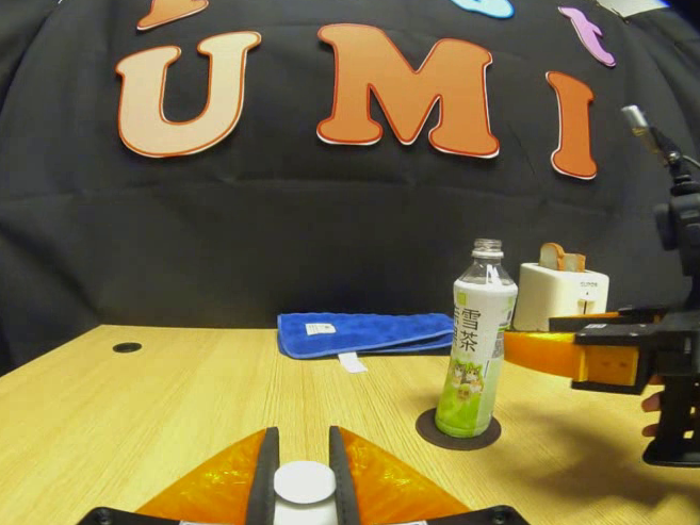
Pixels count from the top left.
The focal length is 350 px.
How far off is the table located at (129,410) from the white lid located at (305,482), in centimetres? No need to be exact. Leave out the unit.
36
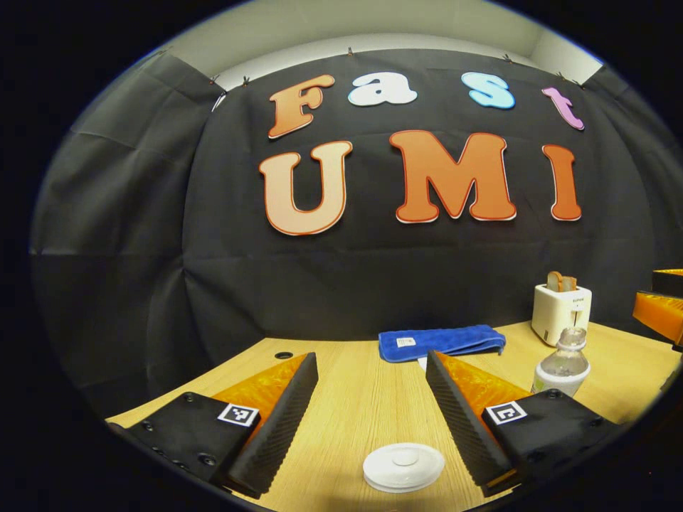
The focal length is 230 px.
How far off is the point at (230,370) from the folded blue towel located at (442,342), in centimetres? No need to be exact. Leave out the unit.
59
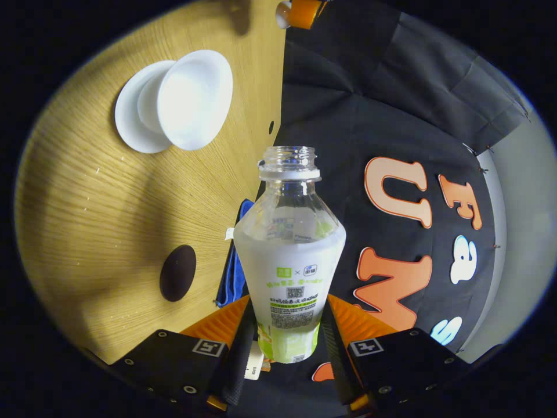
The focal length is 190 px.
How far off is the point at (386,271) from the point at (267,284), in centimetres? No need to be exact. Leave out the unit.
57
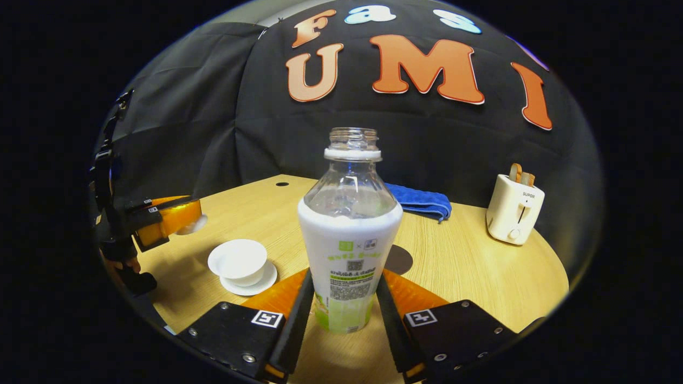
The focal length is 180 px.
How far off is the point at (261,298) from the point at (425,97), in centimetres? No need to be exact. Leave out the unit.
60
